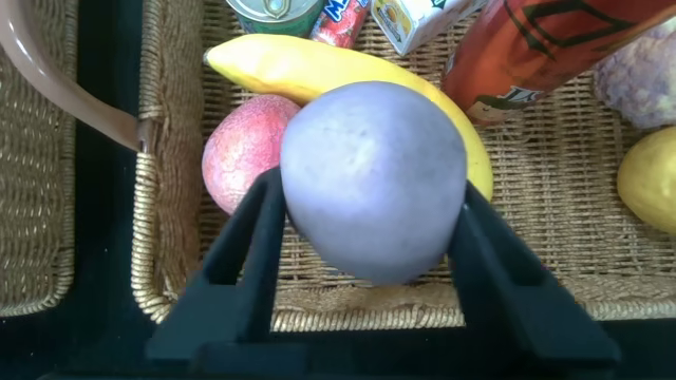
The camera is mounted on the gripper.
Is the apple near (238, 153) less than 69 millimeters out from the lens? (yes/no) No.
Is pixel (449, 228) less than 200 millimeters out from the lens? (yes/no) Yes.
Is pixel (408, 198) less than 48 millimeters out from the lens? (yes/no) No.
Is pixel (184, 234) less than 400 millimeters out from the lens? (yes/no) Yes.
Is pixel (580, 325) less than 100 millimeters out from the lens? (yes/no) Yes.
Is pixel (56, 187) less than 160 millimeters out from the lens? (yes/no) No.
